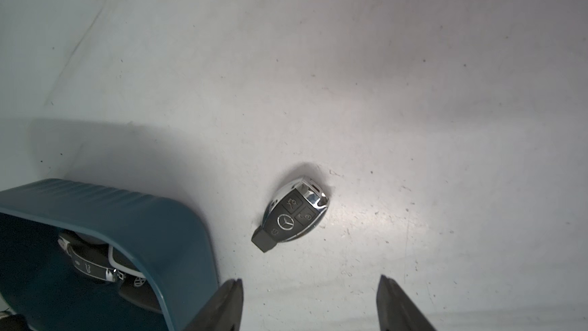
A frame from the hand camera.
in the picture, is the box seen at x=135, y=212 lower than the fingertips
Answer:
No.
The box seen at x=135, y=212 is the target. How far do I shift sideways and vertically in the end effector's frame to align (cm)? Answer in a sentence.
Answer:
The gripper should go 13.6 centimetres to the left and 2.2 centimetres down.
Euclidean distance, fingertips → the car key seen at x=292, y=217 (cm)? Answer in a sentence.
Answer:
The car key seen at x=292, y=217 is located 7.1 centimetres from the end effector's fingertips.
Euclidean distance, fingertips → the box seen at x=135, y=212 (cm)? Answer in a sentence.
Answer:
The box seen at x=135, y=212 is located 15.8 centimetres from the end effector's fingertips.
